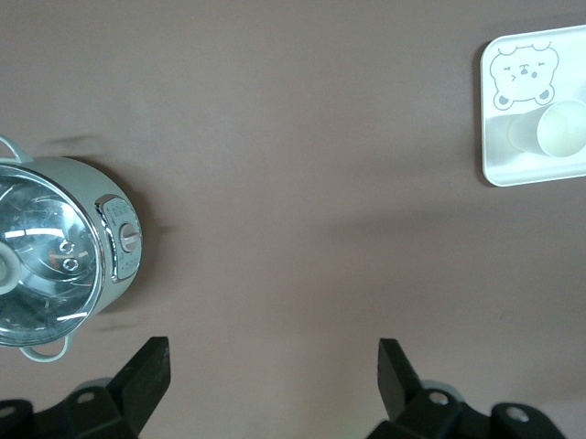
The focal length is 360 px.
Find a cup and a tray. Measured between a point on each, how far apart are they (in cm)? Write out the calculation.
Cup: pixel (552, 130), depth ≈ 48.3 cm
Tray: pixel (532, 70), depth ≈ 53.2 cm
Gap across the image ≈ 10.3 cm
Depth gap = 53.2 − 48.3 = 4.9 cm
Distance = √(gap across the image² + depth gap²) = √(10.3² + 4.9²) = 11.4 cm
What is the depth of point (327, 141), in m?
0.551
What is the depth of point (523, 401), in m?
0.651
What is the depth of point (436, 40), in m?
0.523
